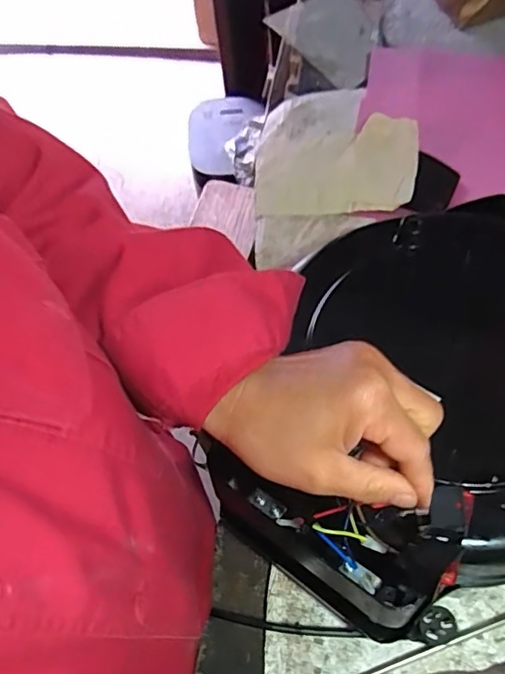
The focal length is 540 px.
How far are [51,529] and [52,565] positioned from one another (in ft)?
0.050

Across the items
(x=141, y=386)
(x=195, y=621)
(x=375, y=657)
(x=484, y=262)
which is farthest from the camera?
(x=484, y=262)

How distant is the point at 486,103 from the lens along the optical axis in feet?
2.347

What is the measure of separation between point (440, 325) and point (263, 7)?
172.8 centimetres

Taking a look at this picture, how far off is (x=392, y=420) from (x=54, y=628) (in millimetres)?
176

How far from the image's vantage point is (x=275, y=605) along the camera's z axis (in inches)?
15.98

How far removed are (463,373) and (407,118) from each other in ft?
1.355

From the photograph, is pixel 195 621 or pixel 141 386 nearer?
pixel 141 386

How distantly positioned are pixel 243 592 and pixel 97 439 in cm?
24.1

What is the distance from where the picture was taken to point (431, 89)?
0.760m

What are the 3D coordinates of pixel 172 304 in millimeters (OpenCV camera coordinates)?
(-39, -10, 297)

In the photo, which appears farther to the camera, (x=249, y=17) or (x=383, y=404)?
(x=249, y=17)

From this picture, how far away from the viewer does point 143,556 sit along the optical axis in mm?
276

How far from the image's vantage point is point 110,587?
24.0 centimetres

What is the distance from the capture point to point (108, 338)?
29.9 centimetres

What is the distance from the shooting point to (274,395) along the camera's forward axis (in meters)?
0.267

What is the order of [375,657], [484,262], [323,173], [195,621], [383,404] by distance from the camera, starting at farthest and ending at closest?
[323,173] → [484,262] → [375,657] → [195,621] → [383,404]

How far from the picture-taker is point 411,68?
0.801m

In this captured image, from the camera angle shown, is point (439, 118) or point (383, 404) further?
point (439, 118)

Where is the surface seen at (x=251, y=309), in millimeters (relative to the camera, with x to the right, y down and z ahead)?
(1, -8, 307)

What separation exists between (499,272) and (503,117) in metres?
0.311

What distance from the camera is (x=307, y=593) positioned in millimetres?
410

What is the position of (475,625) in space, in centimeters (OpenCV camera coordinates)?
(18.3, 23.3, 37.8)
